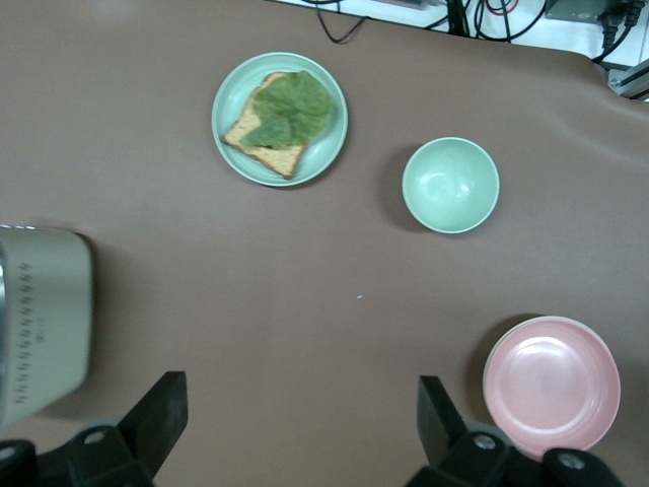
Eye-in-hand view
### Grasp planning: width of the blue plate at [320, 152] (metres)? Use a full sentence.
To fit around the blue plate at [320, 152], the fingers should spread 0.202 metres.

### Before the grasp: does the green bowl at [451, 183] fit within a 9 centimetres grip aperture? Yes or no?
no

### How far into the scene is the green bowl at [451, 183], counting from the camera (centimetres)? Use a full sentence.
From the lens, the green bowl at [451, 183] is about 58.5 centimetres away.

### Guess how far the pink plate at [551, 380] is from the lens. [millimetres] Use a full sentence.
The pink plate at [551, 380] has a depth from the camera of 586 millimetres.

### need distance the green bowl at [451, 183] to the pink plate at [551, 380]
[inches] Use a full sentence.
The real-world distance between the green bowl at [451, 183] and the pink plate at [551, 380] is approximately 13.1 inches.

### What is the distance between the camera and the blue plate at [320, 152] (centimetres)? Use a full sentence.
The distance from the camera to the blue plate at [320, 152] is 59.2 centimetres.

